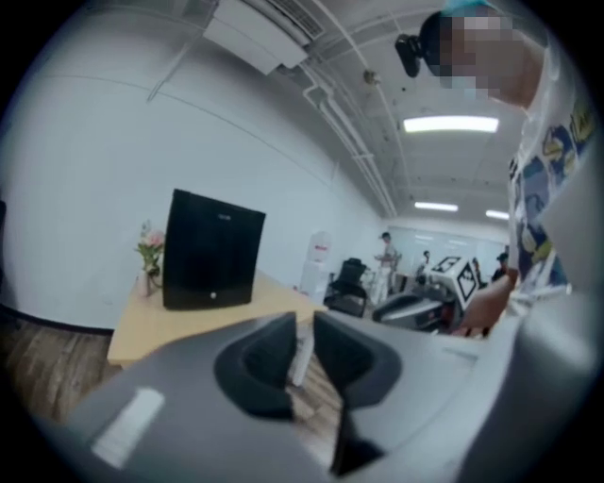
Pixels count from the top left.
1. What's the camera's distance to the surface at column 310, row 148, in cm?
187.5 cm
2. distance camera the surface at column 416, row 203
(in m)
3.380 m
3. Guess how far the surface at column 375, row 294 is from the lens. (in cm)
290.6 cm
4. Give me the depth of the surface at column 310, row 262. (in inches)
82.0 in
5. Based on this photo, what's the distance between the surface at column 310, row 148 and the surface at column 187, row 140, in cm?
157.9 cm
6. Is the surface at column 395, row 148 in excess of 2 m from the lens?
yes
